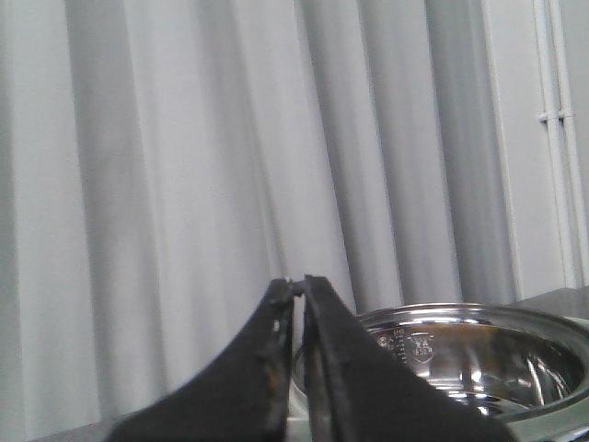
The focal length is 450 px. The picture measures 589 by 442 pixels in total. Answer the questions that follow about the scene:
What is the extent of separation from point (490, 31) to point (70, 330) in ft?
3.08

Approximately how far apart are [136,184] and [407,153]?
0.49 meters

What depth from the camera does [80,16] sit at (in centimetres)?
66.3

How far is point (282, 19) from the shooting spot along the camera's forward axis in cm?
75.2

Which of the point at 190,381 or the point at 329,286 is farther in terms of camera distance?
the point at 329,286

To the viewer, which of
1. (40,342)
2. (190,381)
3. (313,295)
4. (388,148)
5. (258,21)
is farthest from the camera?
(388,148)

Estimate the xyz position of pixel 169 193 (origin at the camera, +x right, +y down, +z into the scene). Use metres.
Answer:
(-0.190, -0.013, 0.690)

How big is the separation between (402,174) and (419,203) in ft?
0.21

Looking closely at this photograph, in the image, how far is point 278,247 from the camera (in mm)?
750

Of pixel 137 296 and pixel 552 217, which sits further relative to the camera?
pixel 552 217

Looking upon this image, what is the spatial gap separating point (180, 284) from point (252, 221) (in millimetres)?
145

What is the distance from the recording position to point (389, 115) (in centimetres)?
86.6

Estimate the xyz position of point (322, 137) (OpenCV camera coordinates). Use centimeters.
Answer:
(4.6, -10.9, 76.2)

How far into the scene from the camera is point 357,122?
80.6 centimetres

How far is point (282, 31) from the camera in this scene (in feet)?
2.47

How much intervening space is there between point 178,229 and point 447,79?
2.004ft

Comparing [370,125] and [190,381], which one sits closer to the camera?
[190,381]

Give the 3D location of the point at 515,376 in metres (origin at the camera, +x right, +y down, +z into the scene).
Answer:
(0.208, 0.163, 0.432)

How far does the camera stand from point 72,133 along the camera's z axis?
0.65 meters

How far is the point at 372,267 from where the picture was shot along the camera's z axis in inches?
32.08

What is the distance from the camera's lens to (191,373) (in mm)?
693

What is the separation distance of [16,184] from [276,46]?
1.442 feet

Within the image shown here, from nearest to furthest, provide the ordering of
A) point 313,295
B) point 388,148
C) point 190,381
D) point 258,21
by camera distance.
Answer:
point 190,381 < point 313,295 < point 258,21 < point 388,148
